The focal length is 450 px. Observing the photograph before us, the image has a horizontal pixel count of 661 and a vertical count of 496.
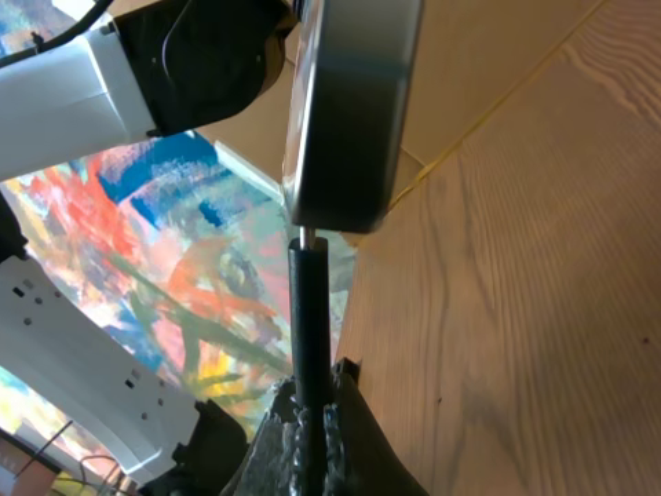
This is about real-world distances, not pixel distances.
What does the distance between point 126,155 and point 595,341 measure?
0.830 meters

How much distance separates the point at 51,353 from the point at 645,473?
0.361m

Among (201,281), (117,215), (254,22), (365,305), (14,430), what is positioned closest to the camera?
(254,22)

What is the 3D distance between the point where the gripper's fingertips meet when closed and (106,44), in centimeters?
18.9

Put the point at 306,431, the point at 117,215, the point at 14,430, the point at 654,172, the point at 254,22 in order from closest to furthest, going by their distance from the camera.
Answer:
the point at 306,431 → the point at 254,22 → the point at 654,172 → the point at 117,215 → the point at 14,430

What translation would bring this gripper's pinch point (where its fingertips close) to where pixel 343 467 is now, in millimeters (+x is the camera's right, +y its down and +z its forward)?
(8, -4, -33)

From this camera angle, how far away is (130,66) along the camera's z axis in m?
0.200

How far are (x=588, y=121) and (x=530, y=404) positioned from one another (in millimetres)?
307

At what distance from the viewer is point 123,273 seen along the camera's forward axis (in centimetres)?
102.0

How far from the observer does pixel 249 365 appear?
1.110 m

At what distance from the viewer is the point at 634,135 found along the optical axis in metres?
0.392

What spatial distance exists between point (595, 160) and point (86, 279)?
41.52 inches

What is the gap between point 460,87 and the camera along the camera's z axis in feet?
2.282

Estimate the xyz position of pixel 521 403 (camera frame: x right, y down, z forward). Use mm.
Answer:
(131, 107, 315)

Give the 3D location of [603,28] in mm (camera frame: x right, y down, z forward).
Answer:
(335, -270, 563)

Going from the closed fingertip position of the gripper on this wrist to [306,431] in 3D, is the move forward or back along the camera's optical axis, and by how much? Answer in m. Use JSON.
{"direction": "back", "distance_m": 0.023}

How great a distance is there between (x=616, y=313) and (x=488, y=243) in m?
0.186

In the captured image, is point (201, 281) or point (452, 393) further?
point (201, 281)

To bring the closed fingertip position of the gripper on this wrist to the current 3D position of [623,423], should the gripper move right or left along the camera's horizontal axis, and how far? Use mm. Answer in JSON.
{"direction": "right", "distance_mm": 164}

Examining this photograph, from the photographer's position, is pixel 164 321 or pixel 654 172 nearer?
pixel 654 172

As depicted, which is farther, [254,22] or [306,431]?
[254,22]

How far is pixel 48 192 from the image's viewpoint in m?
0.926

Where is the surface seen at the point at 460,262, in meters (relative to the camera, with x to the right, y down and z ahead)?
(0.142, 0.016, 0.500)

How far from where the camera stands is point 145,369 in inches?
13.90

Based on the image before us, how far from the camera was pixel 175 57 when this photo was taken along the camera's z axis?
0.645ft

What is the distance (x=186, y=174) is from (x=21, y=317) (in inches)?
23.44

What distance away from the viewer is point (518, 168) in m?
0.522
